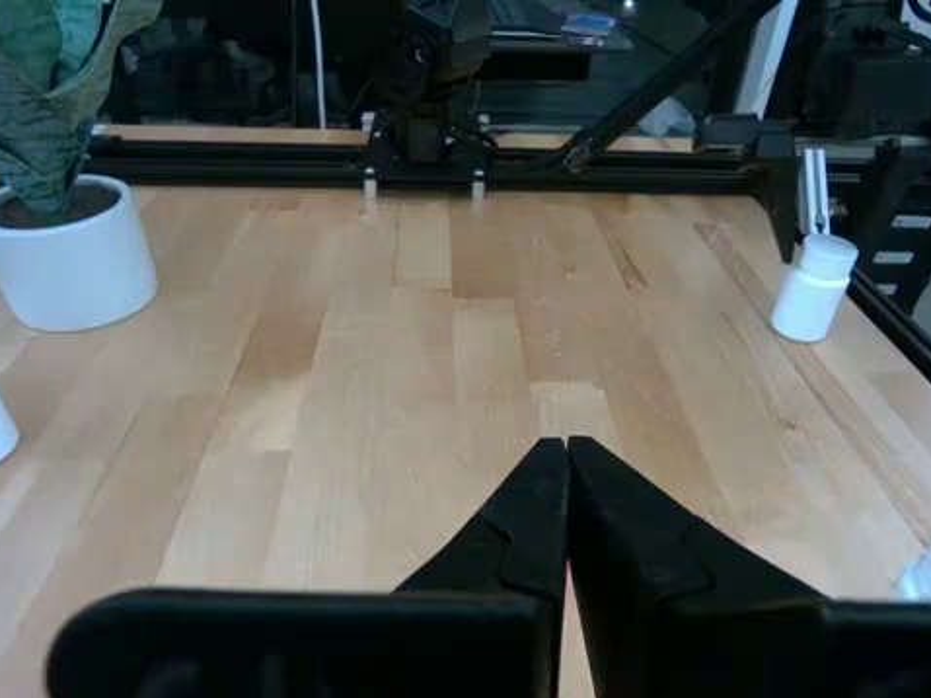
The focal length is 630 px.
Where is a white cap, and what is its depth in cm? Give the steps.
Position in the image: (826, 252)
Edges: (802, 252), (853, 262)
Span in the image = sqrt((853 - 802)**2 + (262 - 252)**2) = 52 px
Actual span ~ 3.3 cm
Depth = focal length * actual span / span in the image = 630 * 3.3 / 52 = 40.0 cm
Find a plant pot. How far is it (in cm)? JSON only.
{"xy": [74, 270], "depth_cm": 40.0}
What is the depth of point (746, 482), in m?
0.35
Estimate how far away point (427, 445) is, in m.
0.36
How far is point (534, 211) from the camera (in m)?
0.62
